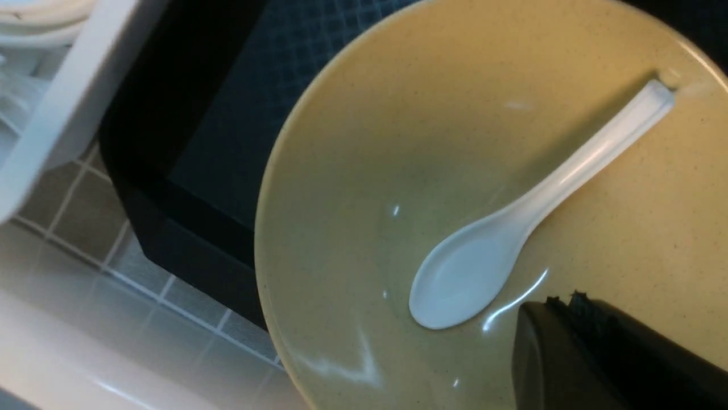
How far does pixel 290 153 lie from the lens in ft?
0.721

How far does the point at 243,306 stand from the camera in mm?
293

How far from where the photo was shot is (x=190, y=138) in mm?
295

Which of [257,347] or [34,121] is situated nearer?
[34,121]

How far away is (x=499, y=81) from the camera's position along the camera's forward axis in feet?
0.788

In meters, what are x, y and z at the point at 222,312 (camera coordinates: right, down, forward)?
(-0.084, 0.059, 0.302)

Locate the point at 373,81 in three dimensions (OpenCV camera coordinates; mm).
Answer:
(3, -57, 226)

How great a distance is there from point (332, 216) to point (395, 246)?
0.042 metres

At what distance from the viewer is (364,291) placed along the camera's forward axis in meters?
0.258

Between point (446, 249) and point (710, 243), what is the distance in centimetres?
11.9

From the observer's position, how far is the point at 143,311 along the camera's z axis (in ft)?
0.860

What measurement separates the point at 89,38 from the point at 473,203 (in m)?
0.194

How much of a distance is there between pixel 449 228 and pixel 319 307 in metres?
0.084

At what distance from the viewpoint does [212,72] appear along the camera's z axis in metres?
0.294

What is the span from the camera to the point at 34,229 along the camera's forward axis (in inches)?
11.95

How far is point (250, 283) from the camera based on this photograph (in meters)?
0.279

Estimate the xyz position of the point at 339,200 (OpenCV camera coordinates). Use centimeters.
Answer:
(-1.3, -0.5, 24.7)

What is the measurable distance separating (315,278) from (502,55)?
0.435 ft

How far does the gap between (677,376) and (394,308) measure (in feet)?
0.613
